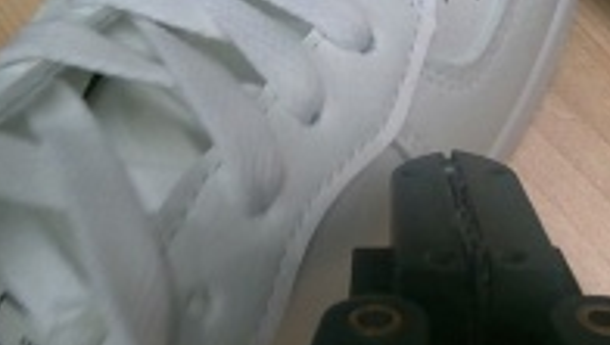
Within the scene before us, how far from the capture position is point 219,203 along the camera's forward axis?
90mm

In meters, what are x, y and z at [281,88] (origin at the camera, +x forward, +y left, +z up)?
(0.093, 0.003, 0.011)

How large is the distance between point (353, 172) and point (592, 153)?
94 millimetres

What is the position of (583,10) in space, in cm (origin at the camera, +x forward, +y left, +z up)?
(17.2, -7.4, 4.3)

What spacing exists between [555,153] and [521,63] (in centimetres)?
5.9

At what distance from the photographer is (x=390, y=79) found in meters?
0.097

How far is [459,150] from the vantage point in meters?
0.108

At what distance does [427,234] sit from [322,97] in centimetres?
2.4

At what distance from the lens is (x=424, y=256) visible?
0.263 feet

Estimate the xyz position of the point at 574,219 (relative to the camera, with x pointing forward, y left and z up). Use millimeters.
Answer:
(160, -66, -12)

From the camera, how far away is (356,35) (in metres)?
0.095

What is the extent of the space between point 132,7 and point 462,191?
5.1 centimetres

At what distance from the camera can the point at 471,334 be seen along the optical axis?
0.253 ft

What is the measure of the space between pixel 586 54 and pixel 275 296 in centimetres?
11.7

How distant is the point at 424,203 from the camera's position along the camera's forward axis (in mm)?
90

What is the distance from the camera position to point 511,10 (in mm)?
106

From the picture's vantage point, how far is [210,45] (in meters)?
0.095

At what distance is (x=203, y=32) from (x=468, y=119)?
4.3cm
